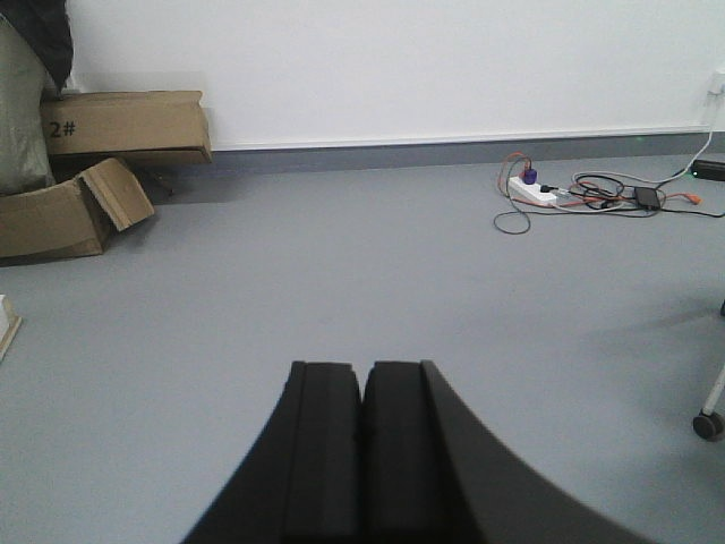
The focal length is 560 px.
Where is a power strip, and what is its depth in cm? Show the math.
Position in the image: (532, 193)
Opposite edges: (509, 182), (555, 201)
Apparent size = √((555 − 509)² + (201 − 182)²) = 50 px
Actual size ≈ 19.7 cm
Distance from the camera = focal length × actual size / apparent size = 560 × 19.7 / 50 = 220.6 cm
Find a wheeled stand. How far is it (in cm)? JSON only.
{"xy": [706, 425], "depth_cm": 123.5}
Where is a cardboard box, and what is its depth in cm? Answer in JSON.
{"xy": [64, 220], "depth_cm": 170.3}
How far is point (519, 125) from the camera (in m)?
2.40
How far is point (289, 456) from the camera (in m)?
0.09
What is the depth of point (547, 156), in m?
2.49
